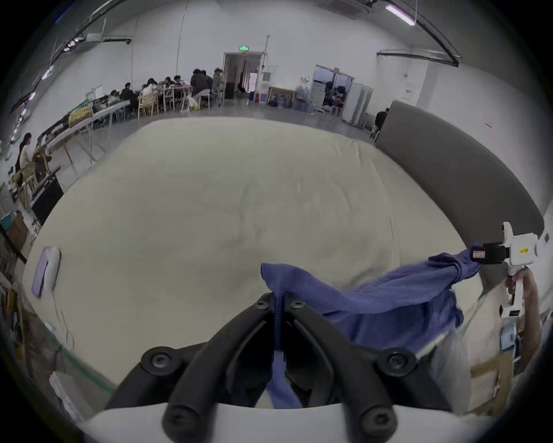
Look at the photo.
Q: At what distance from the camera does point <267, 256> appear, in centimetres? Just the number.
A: 31.4
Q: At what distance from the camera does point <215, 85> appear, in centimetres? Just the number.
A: 340.1
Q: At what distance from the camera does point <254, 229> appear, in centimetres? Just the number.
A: 35.6
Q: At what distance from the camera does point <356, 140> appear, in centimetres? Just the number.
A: 119.0
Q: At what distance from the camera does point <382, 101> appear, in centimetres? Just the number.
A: 495.2
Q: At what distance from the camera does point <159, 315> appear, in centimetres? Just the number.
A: 19.5
